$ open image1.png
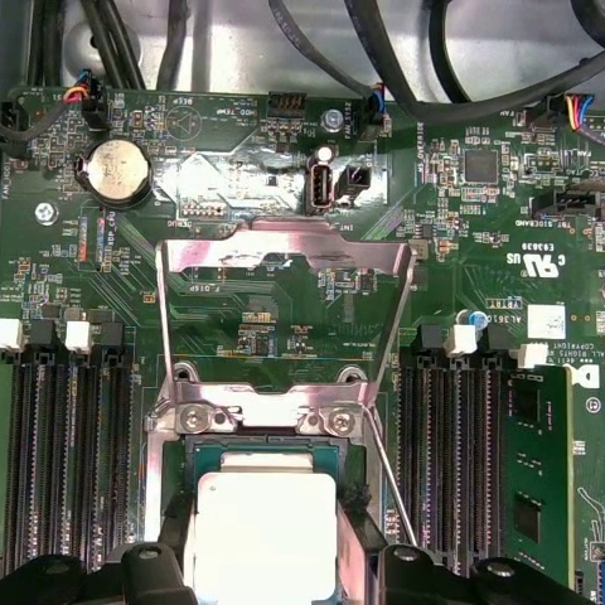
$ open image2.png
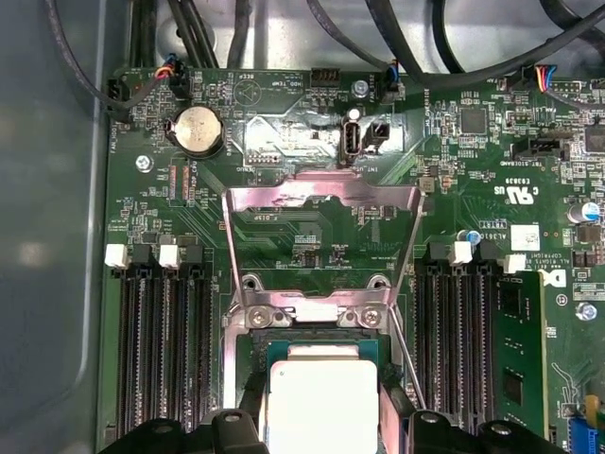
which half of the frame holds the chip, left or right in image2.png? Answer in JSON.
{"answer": "right"}

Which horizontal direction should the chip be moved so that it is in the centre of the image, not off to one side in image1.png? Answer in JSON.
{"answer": "left"}

